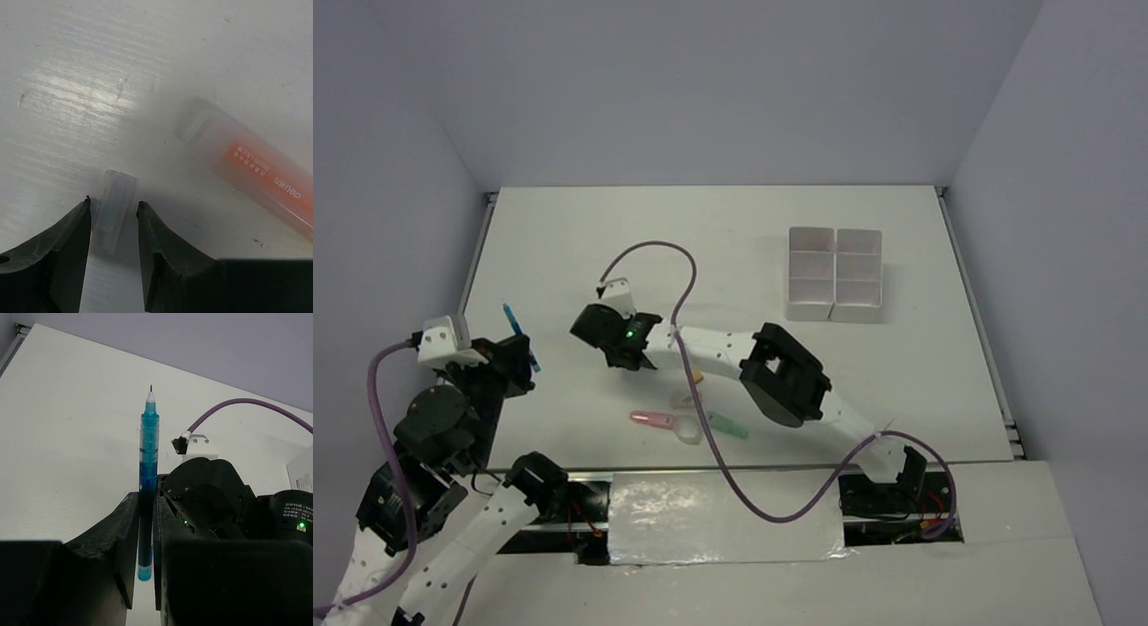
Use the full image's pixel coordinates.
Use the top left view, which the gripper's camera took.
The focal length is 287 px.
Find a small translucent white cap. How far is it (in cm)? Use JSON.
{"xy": [116, 204], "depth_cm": 14.8}
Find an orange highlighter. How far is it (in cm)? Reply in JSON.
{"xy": [271, 181], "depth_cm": 12.8}
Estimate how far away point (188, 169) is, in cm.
14.2
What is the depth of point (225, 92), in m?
0.135
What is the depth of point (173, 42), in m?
0.133
